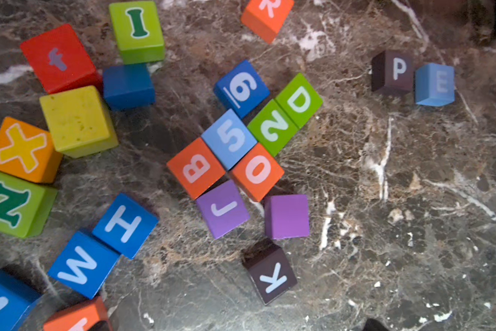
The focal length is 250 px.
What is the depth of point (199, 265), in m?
0.187
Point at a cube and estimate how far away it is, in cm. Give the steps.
Pixel: (56, 53)
Edge pixels: (39, 78), (86, 52)
Apparent size = √((86 − 39)² + (78 − 52)²) = 54 px
Actual size ≈ 2.9 cm
Distance = focal length × actual size ÷ apparent size = 250 × 2.9 ÷ 54 = 13.4 cm
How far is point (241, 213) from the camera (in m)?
0.180
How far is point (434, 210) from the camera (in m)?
0.241
